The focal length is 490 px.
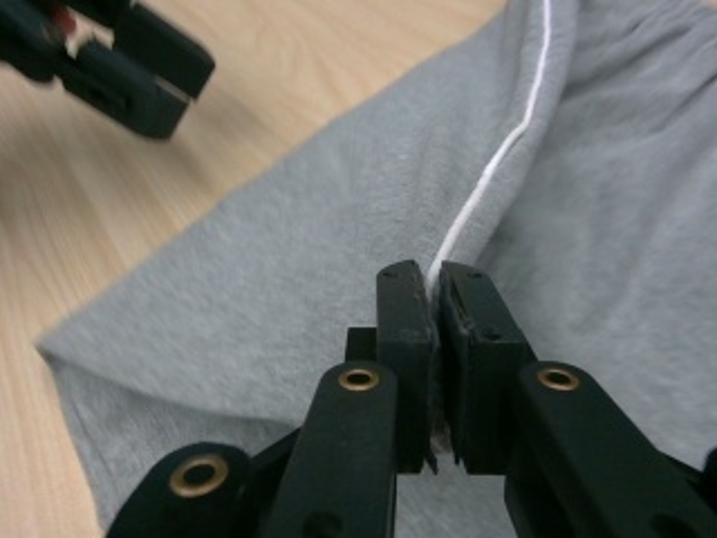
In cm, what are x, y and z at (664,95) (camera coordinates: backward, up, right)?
(-24.6, 9.2, 16.1)

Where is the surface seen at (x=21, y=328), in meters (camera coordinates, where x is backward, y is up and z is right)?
(-0.212, -0.025, -0.142)

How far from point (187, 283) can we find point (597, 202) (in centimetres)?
18.0

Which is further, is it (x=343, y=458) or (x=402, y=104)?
(x=402, y=104)

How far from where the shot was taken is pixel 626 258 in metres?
0.195

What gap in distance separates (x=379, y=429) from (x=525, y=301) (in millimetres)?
139

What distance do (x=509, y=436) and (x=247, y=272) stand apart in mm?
145

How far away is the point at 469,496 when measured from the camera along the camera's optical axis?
151mm

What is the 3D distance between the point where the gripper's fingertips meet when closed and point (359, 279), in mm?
80

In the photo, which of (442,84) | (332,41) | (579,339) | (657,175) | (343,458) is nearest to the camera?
(343,458)

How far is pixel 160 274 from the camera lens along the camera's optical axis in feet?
0.674

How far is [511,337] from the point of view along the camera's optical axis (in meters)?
0.075

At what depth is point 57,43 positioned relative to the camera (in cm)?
17.1

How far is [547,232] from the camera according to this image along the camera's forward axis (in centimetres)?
20.6

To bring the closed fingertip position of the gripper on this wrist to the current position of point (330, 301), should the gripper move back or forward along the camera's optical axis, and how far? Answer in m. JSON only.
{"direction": "forward", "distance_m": 0.076}

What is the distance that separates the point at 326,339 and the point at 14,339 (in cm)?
13.4

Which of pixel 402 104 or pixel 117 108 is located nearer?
pixel 117 108

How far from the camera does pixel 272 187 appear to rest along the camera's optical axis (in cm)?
22.6

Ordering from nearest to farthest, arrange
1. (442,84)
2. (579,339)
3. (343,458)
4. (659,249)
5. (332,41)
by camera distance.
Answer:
(343,458) → (579,339) → (659,249) → (442,84) → (332,41)

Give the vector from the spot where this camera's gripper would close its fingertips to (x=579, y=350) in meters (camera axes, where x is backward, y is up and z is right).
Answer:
(-0.059, -0.023, 0.065)

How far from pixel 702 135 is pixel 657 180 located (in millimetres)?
41

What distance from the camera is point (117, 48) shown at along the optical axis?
0.713 ft

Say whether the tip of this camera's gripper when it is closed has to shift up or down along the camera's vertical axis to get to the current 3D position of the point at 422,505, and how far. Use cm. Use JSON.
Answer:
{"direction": "down", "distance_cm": 6.8}

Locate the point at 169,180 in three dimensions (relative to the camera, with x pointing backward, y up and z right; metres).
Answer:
(-0.252, 0.045, -0.096)

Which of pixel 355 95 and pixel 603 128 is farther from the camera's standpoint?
pixel 355 95

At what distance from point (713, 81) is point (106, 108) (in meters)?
0.294

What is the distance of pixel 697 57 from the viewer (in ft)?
0.852
